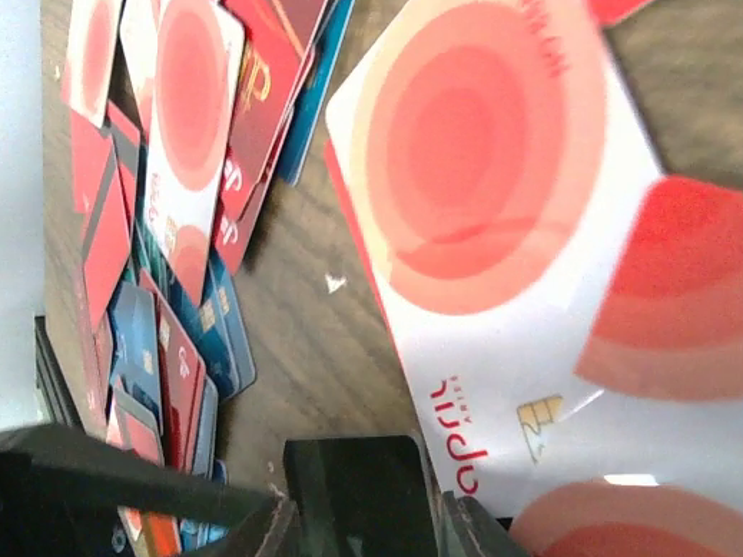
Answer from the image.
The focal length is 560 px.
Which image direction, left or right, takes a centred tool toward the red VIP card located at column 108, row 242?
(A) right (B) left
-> B
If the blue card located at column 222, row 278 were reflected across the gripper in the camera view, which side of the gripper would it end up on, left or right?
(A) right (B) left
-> A
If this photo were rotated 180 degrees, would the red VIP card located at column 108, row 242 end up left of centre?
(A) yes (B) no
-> B
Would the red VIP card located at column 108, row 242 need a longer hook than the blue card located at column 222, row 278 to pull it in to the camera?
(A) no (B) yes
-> B
